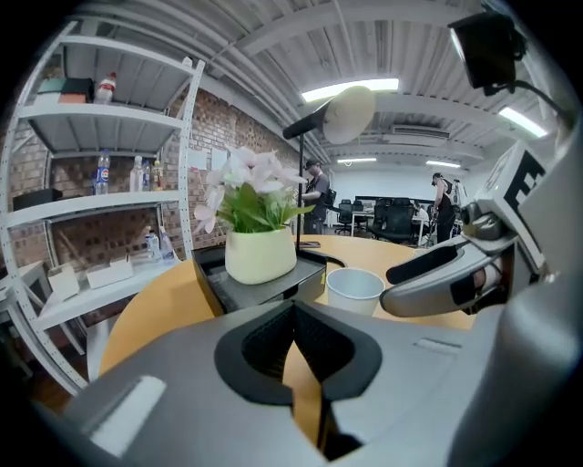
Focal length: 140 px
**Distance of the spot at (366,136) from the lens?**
approximately 266.4 centimetres

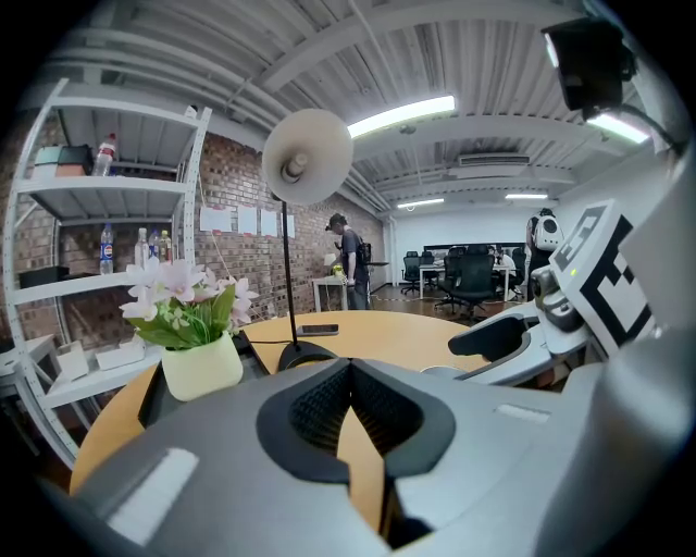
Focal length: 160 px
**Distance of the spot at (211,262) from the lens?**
approximately 115.5 centimetres

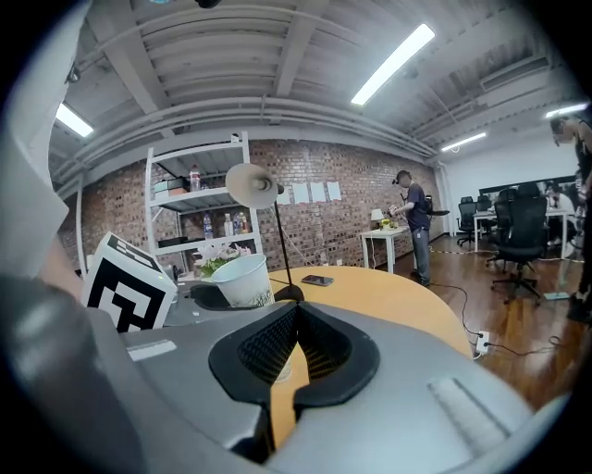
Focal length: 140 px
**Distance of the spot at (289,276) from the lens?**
approximately 55.3 centimetres

